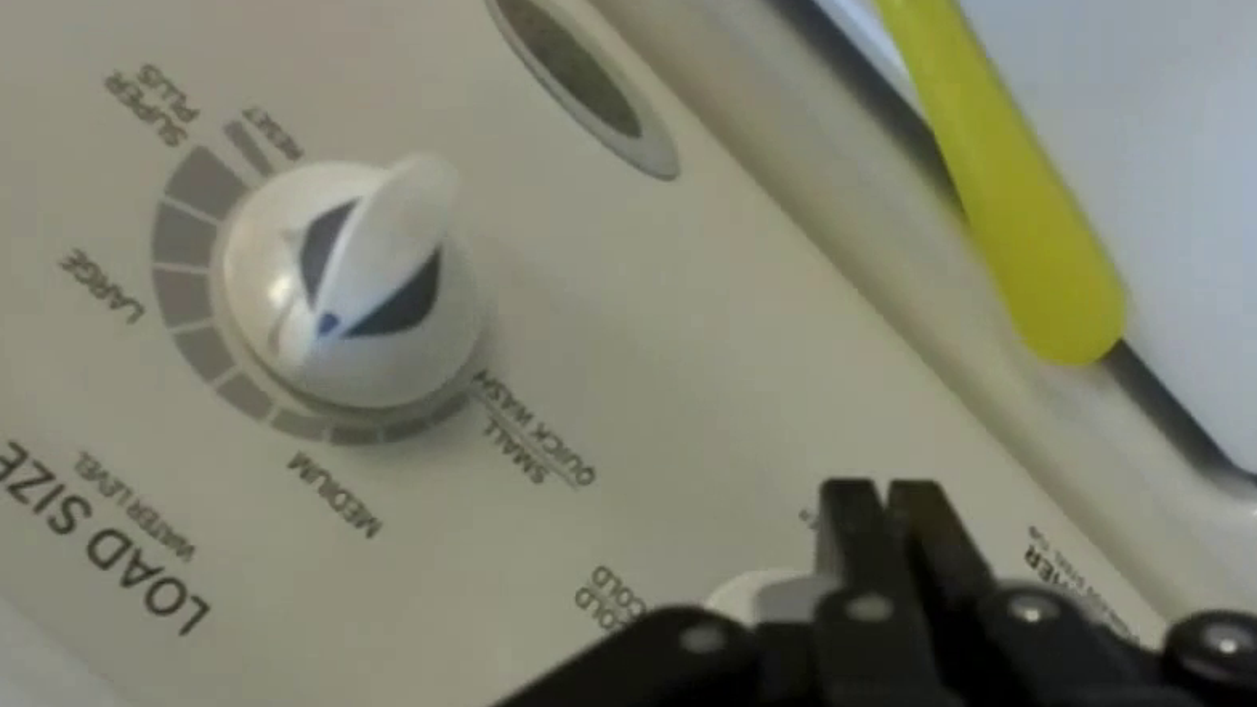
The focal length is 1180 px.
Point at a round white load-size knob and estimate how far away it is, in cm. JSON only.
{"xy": [350, 279], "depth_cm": 15.8}
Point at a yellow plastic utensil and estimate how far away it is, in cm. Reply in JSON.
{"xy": [1026, 223], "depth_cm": 24.8}
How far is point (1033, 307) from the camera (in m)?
0.257
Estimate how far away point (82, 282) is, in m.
0.166
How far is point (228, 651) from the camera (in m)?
0.166
